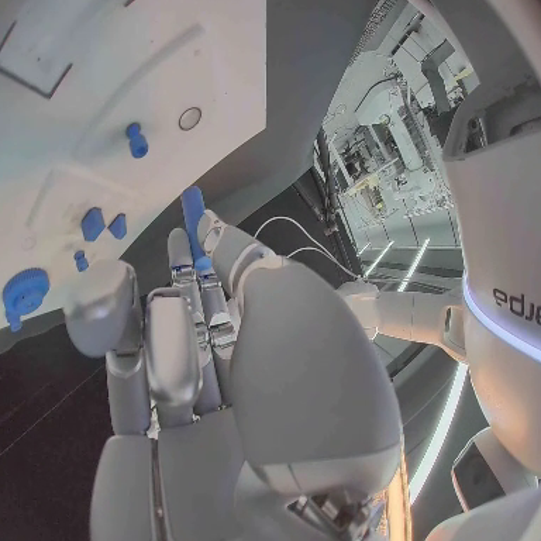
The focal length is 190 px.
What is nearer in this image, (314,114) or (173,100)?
(173,100)

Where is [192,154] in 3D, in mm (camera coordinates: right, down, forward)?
(-85, -106, 189)

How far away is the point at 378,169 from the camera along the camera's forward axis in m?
2.738

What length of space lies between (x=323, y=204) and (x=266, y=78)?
0.607 metres

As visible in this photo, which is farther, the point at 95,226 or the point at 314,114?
the point at 314,114

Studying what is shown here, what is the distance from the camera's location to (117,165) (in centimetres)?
12.1

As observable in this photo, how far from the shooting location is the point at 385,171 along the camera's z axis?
2.773 metres

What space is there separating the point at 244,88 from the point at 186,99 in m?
0.061

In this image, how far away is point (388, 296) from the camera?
0.403 metres

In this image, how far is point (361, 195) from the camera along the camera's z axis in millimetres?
3044

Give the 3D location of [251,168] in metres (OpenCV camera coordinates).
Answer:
(-0.034, -0.154, 0.339)

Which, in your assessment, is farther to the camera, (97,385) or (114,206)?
(97,385)

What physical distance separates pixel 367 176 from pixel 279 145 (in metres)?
3.037

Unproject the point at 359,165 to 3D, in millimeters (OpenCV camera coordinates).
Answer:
(1622, -1533, 3079)

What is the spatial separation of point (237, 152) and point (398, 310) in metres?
0.415

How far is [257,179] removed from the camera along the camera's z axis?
0.409 m

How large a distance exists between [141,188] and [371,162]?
3718 mm

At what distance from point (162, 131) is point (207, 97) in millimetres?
45

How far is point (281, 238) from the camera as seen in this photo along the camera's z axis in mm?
710

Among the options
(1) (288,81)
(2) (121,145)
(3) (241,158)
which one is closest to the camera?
(2) (121,145)

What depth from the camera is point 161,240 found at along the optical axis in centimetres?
33.0

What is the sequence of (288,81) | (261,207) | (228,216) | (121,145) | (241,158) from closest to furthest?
1. (121,145)
2. (288,81)
3. (241,158)
4. (228,216)
5. (261,207)

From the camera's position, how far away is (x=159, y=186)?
194 mm
